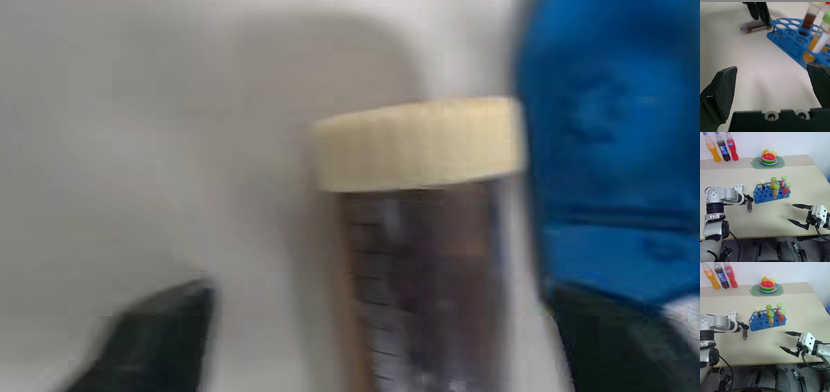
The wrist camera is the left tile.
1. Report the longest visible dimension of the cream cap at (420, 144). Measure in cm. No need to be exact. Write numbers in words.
Four centimetres.
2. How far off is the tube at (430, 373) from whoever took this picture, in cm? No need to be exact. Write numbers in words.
Ten centimetres.
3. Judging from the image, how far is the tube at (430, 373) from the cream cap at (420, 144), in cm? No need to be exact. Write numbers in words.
Four centimetres.
